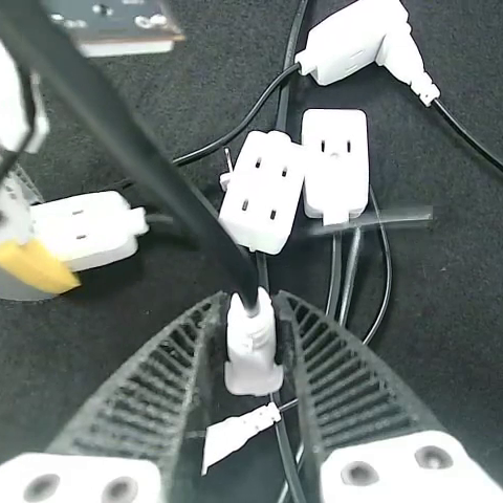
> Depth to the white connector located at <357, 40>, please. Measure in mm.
230
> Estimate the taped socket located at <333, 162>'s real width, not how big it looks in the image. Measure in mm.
28
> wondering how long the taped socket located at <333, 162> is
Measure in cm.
5.4
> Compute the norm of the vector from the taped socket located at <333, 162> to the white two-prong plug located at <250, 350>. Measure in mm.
116
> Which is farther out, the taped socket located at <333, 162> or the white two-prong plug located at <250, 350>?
taped socket
